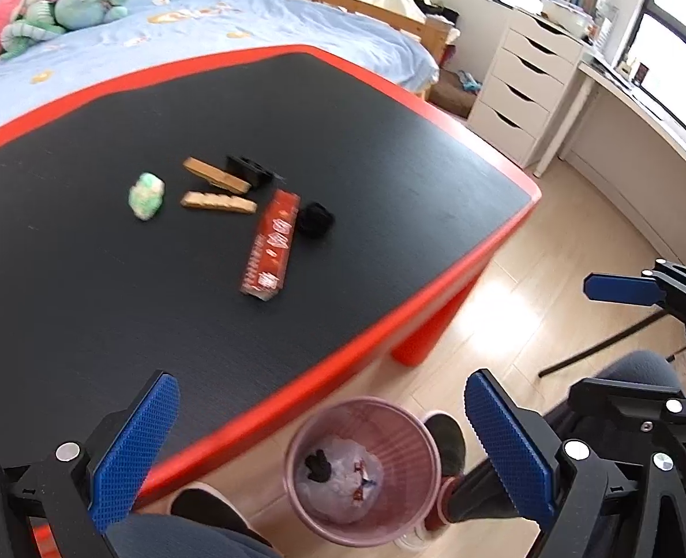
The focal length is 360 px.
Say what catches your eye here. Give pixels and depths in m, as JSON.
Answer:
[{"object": "table", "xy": [207, 378], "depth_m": 0.189}]

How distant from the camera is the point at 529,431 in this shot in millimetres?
77

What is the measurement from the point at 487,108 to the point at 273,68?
131.3 cm

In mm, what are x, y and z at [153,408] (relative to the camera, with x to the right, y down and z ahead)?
(-55, 39, 89)

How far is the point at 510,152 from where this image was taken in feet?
4.751

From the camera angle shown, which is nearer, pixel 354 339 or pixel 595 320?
pixel 354 339

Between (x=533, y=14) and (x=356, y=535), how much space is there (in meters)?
1.741

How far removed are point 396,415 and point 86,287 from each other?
0.420 meters

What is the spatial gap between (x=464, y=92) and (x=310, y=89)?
1612 millimetres

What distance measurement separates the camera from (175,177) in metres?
0.282

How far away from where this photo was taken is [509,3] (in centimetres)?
154.3

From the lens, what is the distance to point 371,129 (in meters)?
0.391

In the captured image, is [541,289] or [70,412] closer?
[70,412]

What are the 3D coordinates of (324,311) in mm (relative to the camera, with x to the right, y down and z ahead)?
(-12, 21, 233)

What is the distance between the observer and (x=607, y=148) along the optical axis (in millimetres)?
1451

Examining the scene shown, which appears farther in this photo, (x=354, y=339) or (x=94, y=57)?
(x=94, y=57)

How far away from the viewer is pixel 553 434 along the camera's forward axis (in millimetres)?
75

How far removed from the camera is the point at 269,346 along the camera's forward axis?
21.0 cm
